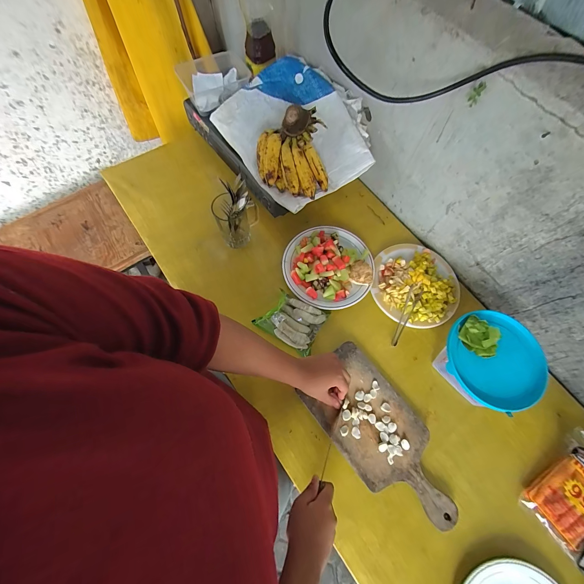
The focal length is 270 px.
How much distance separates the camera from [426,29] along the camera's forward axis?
46.2 centimetres

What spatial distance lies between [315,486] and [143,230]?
0.696 m

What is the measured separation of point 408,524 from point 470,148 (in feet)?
2.325

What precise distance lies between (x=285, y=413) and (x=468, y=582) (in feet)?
1.395

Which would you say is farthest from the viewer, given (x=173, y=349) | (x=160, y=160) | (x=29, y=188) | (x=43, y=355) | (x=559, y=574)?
(x=29, y=188)

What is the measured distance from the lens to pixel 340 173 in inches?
26.18

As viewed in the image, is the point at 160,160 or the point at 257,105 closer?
the point at 257,105

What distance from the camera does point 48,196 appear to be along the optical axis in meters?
1.089

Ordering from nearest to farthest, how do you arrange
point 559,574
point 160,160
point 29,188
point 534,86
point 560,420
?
point 534,86
point 559,574
point 560,420
point 160,160
point 29,188

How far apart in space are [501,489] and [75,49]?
152.6 cm

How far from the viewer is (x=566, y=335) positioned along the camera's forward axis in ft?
1.841

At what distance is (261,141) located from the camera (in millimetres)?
634

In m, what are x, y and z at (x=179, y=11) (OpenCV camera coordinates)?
(-0.310, -0.771, 0.755)

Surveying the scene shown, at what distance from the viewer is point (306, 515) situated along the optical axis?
1.428ft

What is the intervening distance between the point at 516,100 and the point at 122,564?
2.189 feet

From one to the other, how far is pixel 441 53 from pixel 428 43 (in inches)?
1.19

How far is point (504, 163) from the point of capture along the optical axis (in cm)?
48.3

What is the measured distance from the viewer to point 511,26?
39.7 cm

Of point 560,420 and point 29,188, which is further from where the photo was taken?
point 29,188

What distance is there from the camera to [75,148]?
1.006m

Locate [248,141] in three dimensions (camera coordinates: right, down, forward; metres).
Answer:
(-0.107, -0.371, 0.677)

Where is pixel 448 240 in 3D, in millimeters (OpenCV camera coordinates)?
(386, -127, 677)

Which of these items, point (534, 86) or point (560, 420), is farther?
point (560, 420)
